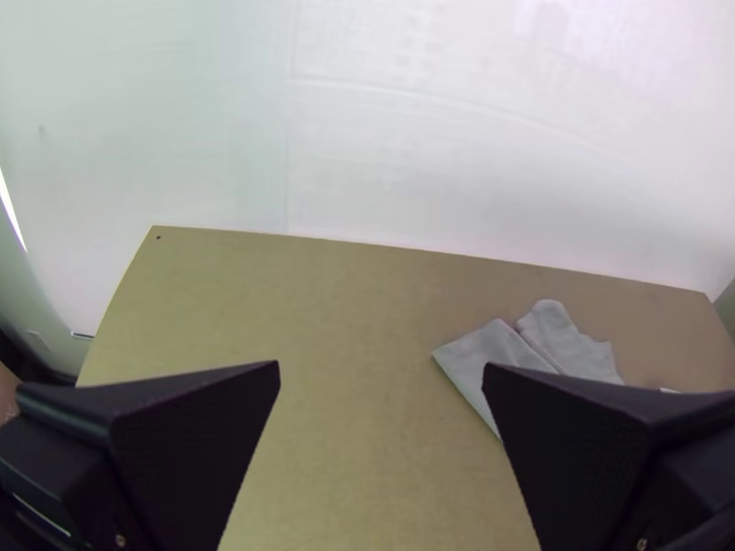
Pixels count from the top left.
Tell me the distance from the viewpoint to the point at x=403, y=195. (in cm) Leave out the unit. 47.0
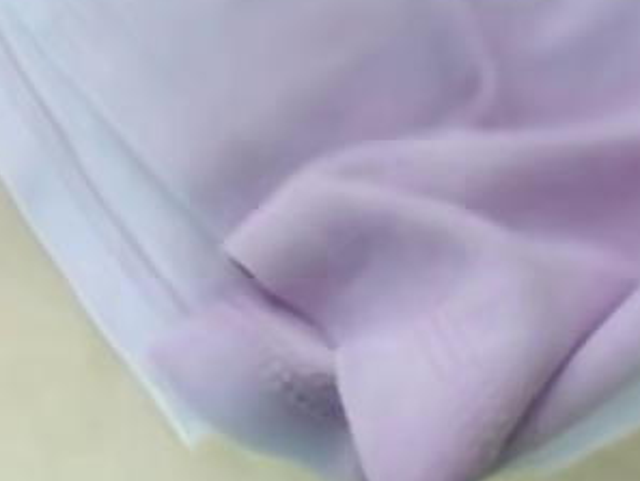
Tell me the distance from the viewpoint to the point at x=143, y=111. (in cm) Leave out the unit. 17.2
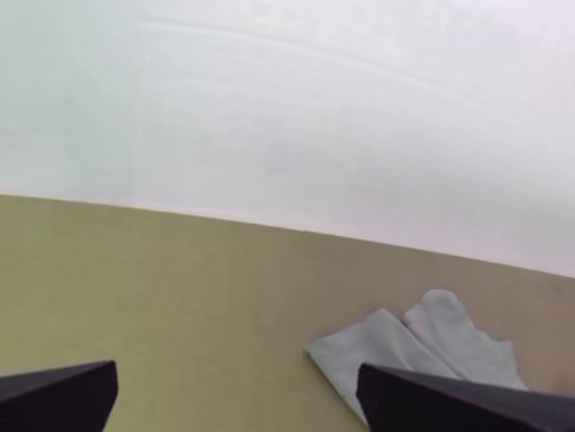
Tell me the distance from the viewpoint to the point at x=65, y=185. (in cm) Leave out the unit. 44.8
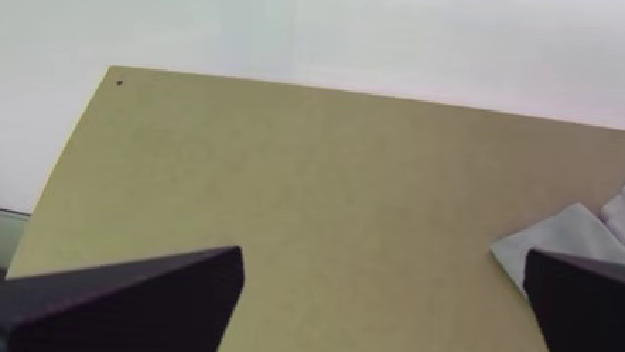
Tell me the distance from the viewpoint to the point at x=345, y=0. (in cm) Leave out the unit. 44.6
